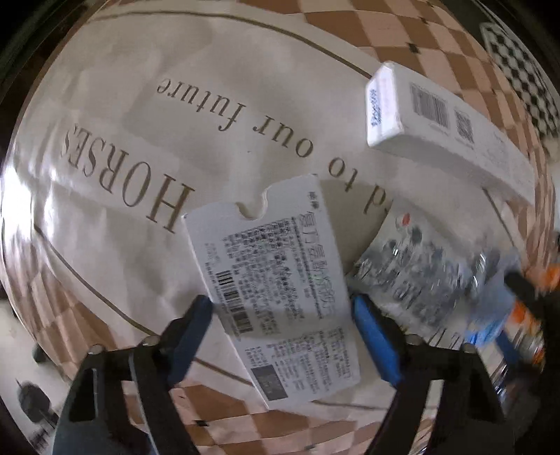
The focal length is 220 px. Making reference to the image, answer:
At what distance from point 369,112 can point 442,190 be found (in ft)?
0.229

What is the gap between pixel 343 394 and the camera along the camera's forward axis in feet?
0.416

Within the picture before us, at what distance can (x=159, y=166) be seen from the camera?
9.8 cm

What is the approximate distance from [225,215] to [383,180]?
85 millimetres

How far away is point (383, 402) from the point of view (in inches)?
4.94

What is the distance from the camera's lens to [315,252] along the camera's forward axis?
0.324 feet

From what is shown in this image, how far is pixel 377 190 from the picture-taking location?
0.354 feet

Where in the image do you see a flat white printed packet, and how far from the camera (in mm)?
(277, 280), 99 mm

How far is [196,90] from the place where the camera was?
96 mm

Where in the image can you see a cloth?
(140, 105)

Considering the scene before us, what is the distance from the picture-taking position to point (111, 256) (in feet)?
0.331

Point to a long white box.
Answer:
[445, 130]

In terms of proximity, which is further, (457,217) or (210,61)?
(457,217)

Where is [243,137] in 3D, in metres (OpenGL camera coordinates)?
(-0.019, 0.051, -0.099)

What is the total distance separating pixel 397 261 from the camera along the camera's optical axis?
0.369ft

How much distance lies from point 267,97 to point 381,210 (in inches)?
3.47

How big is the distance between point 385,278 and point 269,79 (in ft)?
0.428

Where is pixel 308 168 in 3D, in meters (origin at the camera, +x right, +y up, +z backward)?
(0.013, 0.035, -0.104)

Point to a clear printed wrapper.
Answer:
(417, 277)
